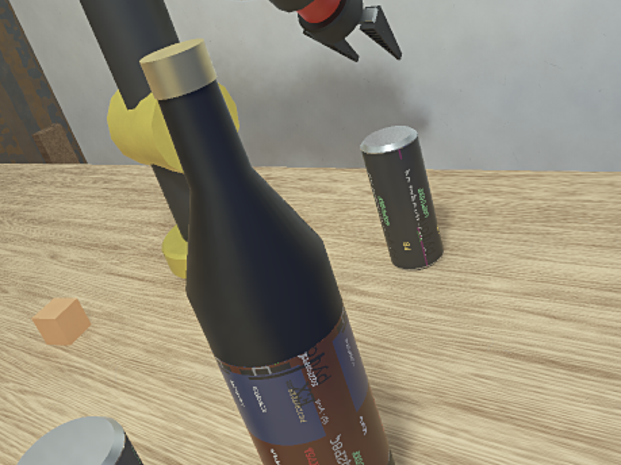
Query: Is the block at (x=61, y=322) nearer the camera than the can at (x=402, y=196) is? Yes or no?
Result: No
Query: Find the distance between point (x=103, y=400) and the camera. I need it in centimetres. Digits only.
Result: 59.3
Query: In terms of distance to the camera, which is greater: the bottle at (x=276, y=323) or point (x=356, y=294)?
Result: point (x=356, y=294)
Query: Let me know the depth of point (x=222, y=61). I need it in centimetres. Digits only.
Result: 131.7
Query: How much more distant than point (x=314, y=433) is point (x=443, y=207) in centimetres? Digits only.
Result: 38.7
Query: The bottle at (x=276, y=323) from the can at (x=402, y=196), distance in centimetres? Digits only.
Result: 30.8
